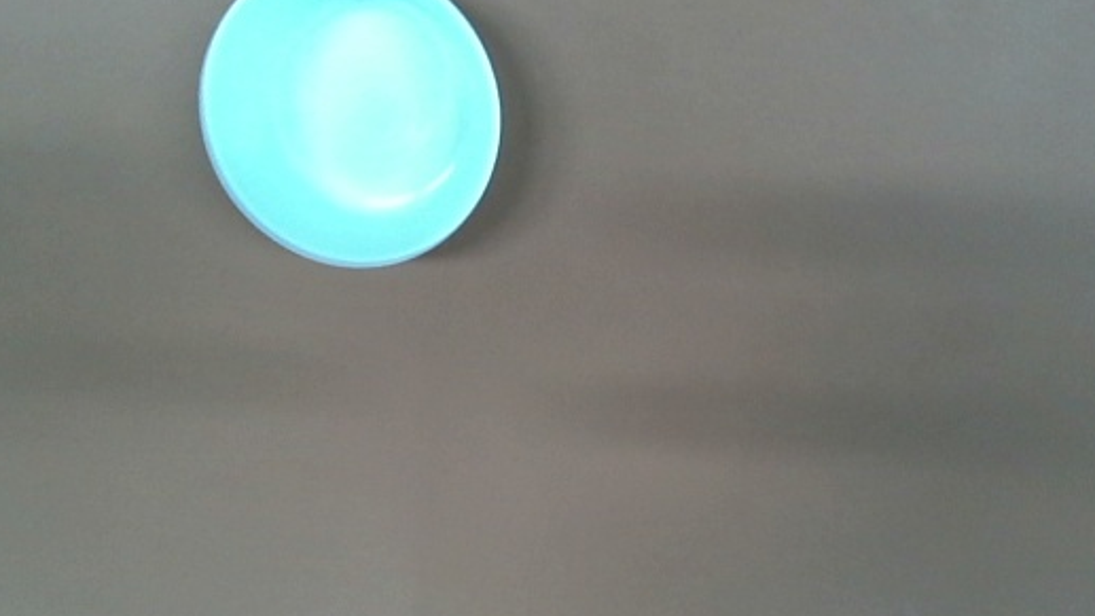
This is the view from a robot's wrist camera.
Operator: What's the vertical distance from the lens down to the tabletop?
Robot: 0.381 m.
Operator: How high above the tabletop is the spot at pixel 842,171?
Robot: 0.000 m.
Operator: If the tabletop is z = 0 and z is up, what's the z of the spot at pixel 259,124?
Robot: 0.020 m.
